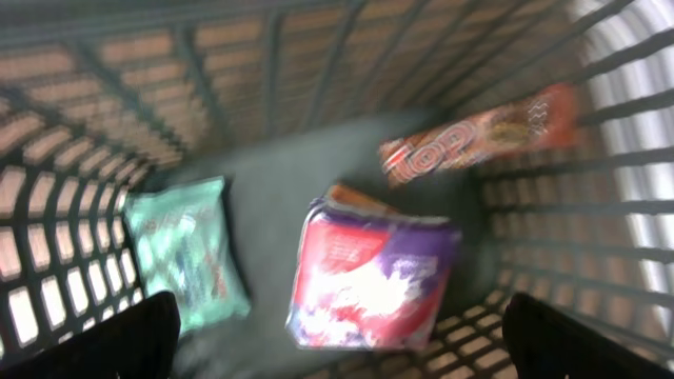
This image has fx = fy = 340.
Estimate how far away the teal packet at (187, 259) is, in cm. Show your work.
True span ≈ 13.2 cm
Opposite edges: (172, 187), (201, 326)
Span in the image = √((201 − 172)² + (326 − 187)²) = 142 px
Distance from the camera = focal length × true span / span in the image = 340 × 13.2 / 142 = 31.6 cm
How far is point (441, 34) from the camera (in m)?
0.202
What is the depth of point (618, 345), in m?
0.066
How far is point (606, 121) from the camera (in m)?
0.233
